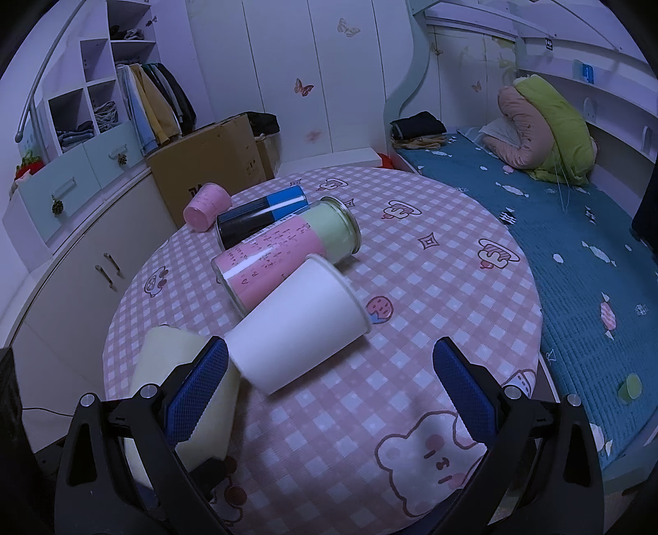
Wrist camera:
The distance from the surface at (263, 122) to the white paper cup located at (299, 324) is 1.45 meters.
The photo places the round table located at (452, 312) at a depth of 0.19 meters.
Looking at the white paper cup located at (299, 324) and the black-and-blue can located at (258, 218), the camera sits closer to the white paper cup.
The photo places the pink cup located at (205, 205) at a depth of 0.37 meters.
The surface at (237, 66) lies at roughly 1.13 meters from the camera.
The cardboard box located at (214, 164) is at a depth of 0.91 meters.
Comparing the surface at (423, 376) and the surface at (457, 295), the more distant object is the surface at (457, 295).
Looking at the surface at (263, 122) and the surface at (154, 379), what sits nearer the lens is the surface at (154, 379).
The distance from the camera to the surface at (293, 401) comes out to 0.16 meters.
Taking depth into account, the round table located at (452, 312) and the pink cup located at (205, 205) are 0.38 meters apart.
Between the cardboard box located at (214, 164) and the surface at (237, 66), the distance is 0.86 meters.
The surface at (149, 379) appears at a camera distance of 0.11 meters.
